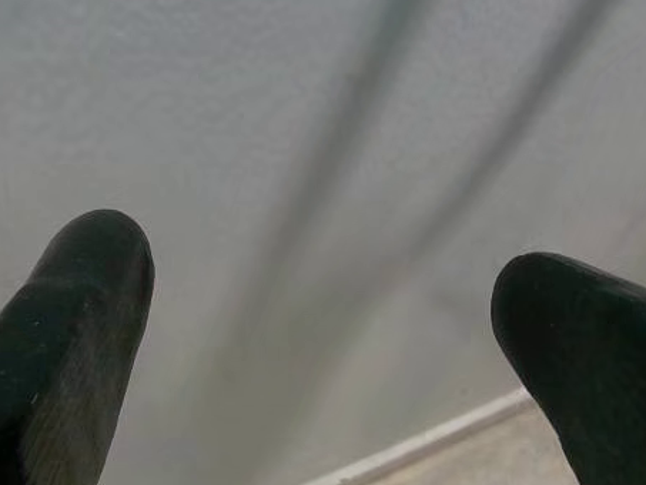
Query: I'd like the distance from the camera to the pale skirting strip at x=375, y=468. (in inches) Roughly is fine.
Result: The depth is 29 inches.
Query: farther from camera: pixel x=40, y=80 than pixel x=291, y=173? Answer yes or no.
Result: No
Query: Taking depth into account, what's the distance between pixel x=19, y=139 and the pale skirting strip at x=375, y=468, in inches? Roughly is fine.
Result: That's roughly 27 inches.
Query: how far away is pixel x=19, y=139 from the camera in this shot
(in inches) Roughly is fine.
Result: 6 inches, roughly.
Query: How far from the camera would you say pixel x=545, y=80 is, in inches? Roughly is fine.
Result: About 10 inches from the camera.
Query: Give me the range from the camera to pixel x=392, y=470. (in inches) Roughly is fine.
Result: 31 inches.
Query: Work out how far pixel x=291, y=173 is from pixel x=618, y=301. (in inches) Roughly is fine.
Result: It comes to 6 inches.
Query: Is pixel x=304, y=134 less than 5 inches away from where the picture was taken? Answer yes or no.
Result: No
